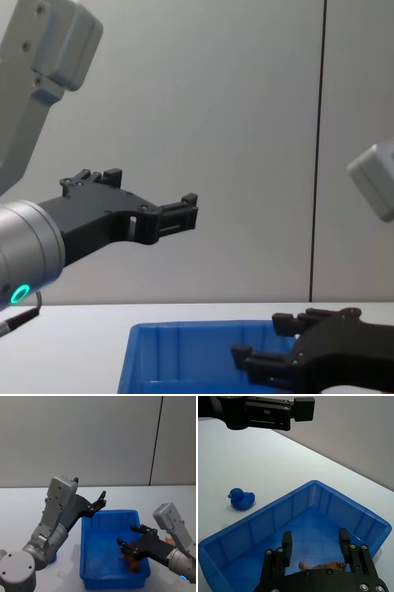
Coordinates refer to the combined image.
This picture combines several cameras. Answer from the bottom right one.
With the gripper opened to 12 centimetres, will the blue doll @ (242, 499) fit between the fingers?
Options: No | Yes
Yes
